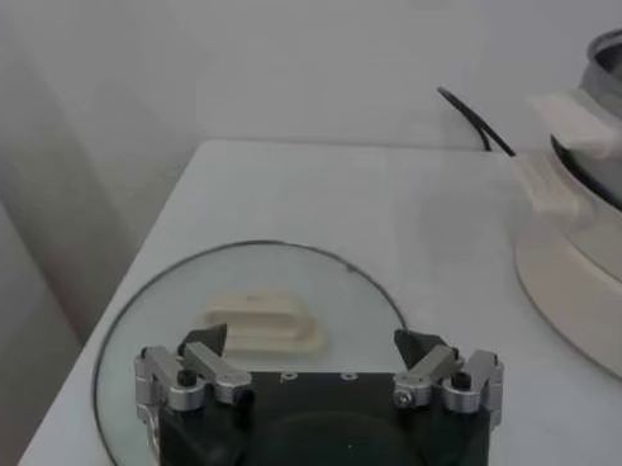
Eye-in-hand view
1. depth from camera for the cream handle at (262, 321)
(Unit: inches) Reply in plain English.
Roughly 13.5 in from the viewpoint.
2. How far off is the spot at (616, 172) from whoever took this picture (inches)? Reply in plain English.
I'd estimate 12.4 in.
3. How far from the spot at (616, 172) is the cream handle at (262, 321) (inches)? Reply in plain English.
About 11.4 in apart.
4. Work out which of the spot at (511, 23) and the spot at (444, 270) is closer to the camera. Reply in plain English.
Looks like the spot at (444, 270).
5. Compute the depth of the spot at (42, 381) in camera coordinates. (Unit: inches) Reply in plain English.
28.4 in or so.
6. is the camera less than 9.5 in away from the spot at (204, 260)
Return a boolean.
false
